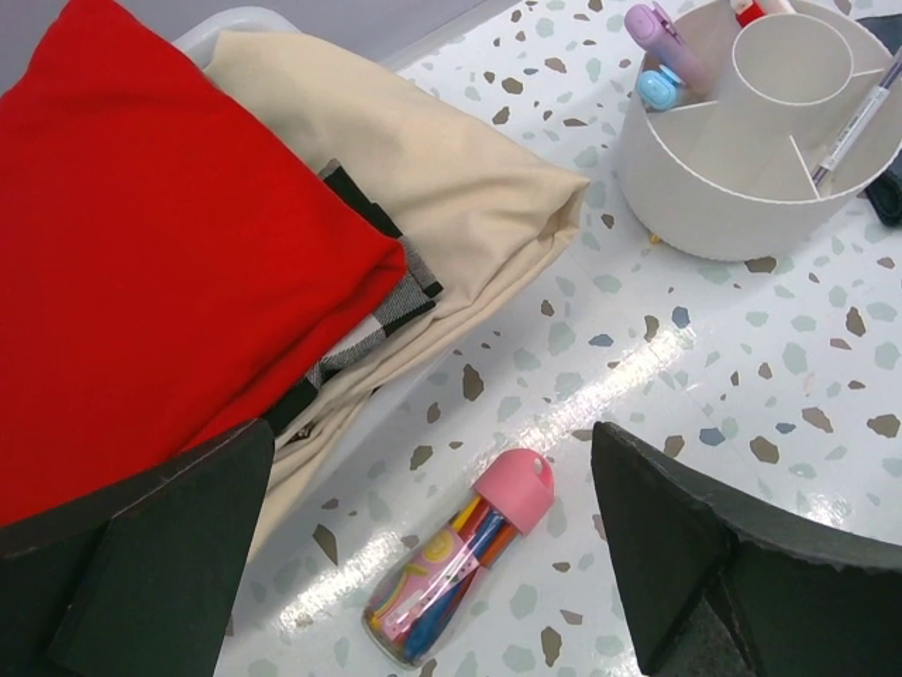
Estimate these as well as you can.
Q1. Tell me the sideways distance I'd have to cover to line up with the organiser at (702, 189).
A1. 0.14 metres right

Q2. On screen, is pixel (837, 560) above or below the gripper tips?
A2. below

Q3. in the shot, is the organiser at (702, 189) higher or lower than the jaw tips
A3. higher

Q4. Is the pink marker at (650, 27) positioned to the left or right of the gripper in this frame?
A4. right

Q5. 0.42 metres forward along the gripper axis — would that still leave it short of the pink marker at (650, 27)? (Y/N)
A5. N

